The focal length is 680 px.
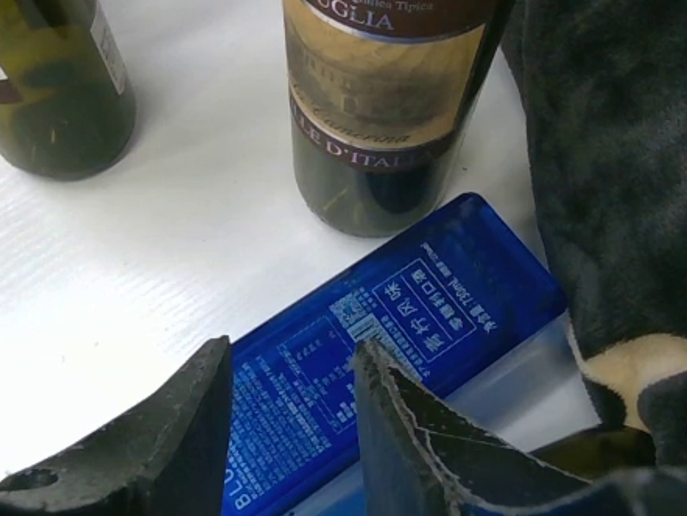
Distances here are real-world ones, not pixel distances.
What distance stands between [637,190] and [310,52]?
0.376ft

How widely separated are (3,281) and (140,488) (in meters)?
0.28

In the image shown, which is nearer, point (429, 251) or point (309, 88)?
point (309, 88)

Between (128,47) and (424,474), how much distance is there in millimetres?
344

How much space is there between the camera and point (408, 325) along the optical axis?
0.807 ft

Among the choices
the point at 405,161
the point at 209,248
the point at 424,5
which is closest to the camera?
the point at 424,5

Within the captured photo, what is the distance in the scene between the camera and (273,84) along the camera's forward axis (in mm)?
357

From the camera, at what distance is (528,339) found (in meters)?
0.25

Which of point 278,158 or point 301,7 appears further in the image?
point 278,158

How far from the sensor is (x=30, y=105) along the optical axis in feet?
0.88

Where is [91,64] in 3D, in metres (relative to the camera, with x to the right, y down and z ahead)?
(-0.107, -0.081, 0.278)

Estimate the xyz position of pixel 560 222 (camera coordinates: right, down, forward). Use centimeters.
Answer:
(8.3, -1.4, 26.7)

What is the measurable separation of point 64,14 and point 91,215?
0.10m

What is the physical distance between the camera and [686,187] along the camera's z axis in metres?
0.20

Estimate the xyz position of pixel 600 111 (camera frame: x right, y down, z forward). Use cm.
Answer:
(9.0, -5.1, 24.4)

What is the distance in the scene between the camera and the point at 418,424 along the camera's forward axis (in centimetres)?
9.5

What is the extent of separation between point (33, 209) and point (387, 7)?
0.731ft

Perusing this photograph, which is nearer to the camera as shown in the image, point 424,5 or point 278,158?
point 424,5

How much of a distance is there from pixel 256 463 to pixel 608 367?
13.3 cm

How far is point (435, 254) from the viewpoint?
25.8 centimetres

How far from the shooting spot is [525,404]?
293 mm

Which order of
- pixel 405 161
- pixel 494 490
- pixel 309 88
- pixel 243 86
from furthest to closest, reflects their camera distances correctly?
pixel 243 86 → pixel 405 161 → pixel 309 88 → pixel 494 490

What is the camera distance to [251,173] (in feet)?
1.10
